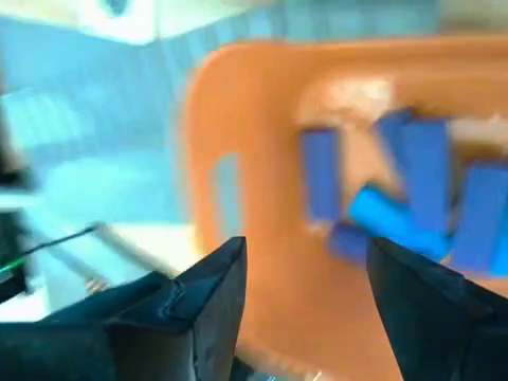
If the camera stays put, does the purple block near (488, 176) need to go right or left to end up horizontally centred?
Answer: left
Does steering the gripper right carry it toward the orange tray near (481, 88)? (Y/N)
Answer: Y
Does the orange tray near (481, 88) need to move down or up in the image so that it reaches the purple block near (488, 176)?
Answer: down
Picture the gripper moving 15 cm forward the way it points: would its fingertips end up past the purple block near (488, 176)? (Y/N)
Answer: Y
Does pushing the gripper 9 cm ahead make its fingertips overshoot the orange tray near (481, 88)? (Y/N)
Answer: N
